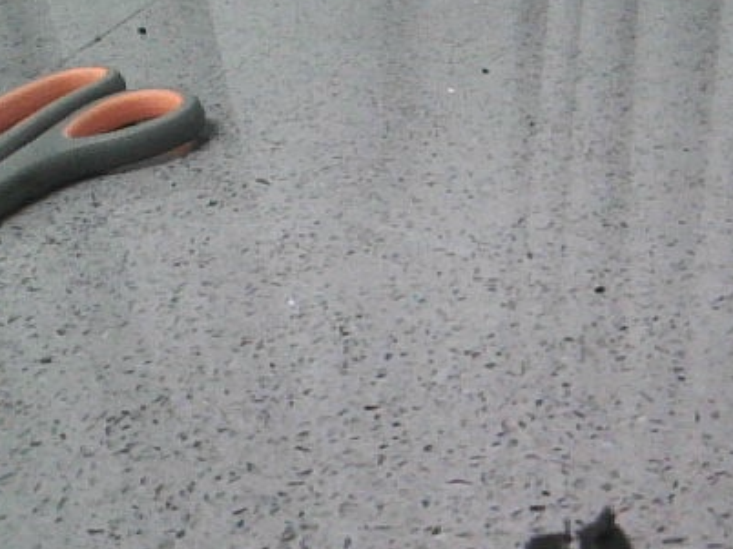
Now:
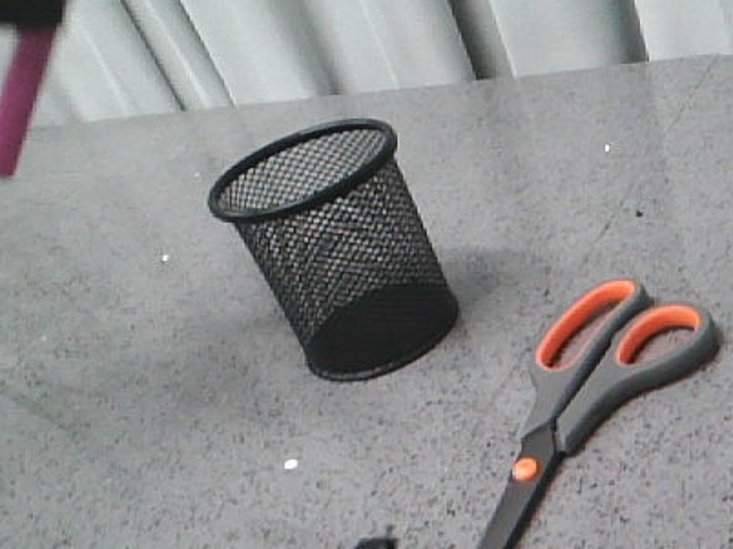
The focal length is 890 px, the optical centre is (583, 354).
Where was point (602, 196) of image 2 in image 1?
[100, 15]
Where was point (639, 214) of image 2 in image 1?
[142, 31]
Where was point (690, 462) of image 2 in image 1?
[141, 234]
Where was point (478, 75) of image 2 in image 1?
out of view
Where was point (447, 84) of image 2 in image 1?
out of view
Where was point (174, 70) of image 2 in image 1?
out of view
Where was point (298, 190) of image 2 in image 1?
out of view
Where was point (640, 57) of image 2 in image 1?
out of view
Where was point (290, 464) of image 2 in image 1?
out of view
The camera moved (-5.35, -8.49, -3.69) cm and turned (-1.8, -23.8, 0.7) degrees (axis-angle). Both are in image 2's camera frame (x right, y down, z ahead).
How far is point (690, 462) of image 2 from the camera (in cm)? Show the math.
In image 1: (141, 234)
Lens distortion: small
Corrected for the turn = (141, 234) rotated by (1.8, 23.8, -0.7) degrees = (540, 222)
Parallax in y = 222 - 462 = -240 px
Pixels from centre = 222 - 354 = -132 px
Depth = (focal length * move down - pixels from centre * move ahead) / parallax = (890 * (-8.49) - (-132) * (-3.69)) / (-240) = (-7556.1 - 487.08) / (-240) = -8043.18 / (-240) = 33.5 cm
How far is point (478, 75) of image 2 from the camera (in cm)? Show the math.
In image 1: out of view, so can't triangulate
Estimated depth: about 76.8 cm
